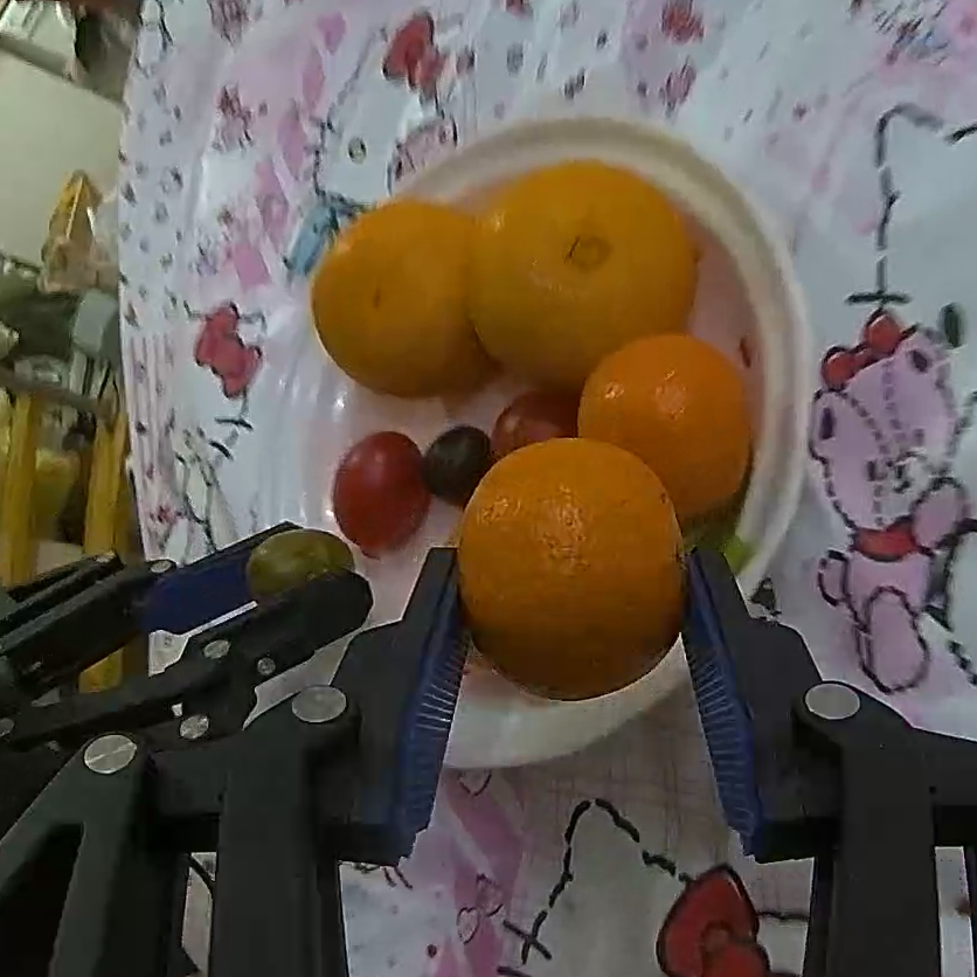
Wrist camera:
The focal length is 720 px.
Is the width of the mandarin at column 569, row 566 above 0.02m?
Yes.
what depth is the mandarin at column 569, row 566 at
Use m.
About 0.109m.
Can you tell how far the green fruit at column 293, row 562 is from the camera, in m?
About 0.186m.
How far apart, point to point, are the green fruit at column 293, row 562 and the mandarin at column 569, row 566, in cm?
About 11.1cm.
